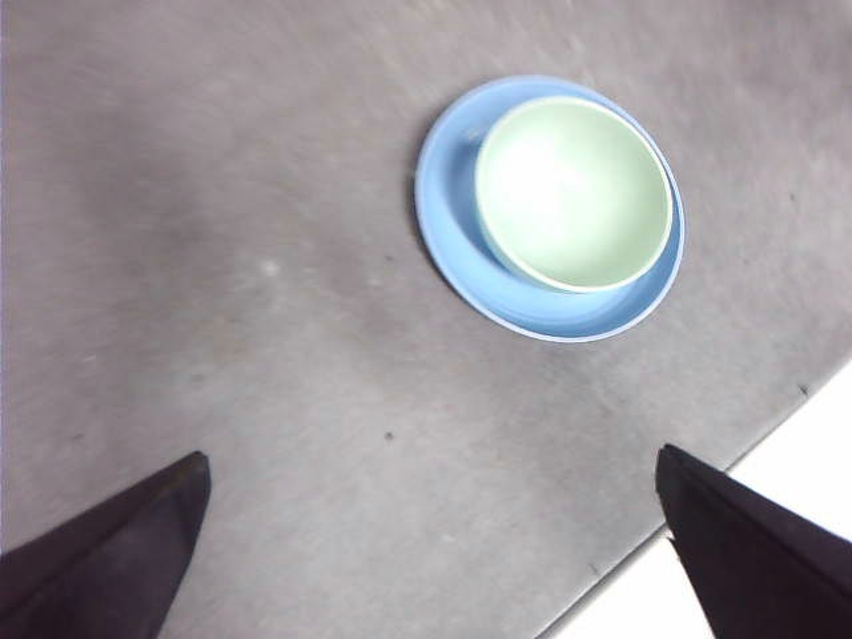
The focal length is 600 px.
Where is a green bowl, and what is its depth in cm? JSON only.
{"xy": [573, 185], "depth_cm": 47.2}
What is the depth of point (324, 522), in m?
0.371
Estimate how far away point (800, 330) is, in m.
0.479
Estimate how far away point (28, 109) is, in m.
0.400
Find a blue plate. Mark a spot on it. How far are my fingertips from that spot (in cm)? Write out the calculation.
Where the fingertips would meet: pixel (441, 465), depth: about 12.3 cm
Blue plate: pixel (542, 313), depth: about 43.1 cm
Ahead = object depth - fingertip depth = 43.1 - 12.3 = 30.8 cm
Right of the fingertips: about 7.5 cm
Down from the fingertips: about -3.4 cm
Distance = sqrt(ahead^2 + right^2 + down^2) = sqrt(30.8^2 + 7.5^2 + (-3.4)^2) = 31.9 cm
